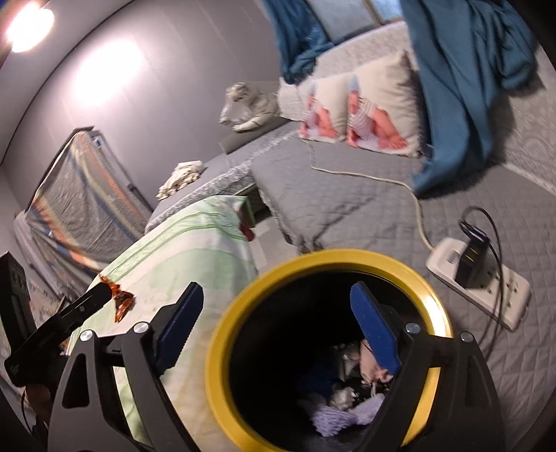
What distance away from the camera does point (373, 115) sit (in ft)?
2.119

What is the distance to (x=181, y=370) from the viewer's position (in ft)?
0.672

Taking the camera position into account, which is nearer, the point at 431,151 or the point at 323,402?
the point at 323,402

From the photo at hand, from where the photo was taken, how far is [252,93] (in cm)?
179.4

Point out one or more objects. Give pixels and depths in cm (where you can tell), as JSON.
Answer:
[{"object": "orange crumpled wrapper", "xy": [120, 301], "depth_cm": 37.4}, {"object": "white power strip", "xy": [483, 289]}]

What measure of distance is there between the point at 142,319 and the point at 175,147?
7.143 ft

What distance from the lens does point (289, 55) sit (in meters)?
1.278

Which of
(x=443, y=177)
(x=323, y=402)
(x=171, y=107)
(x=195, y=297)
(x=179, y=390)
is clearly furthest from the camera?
(x=171, y=107)

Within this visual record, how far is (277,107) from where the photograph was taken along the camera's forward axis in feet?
6.325

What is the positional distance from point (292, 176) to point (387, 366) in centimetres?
78.9

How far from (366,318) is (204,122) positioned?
93.57 inches

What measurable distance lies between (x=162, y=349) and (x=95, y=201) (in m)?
2.302

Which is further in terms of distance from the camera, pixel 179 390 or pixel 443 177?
pixel 443 177

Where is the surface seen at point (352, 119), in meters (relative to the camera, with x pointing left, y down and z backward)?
(-0.311, -0.443, -0.771)

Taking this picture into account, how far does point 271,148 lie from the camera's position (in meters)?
1.318

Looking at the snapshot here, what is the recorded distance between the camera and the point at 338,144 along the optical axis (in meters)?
0.916

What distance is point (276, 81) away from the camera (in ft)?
6.191

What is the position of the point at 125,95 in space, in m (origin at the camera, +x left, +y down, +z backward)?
(1.686, -1.440, -1.562)
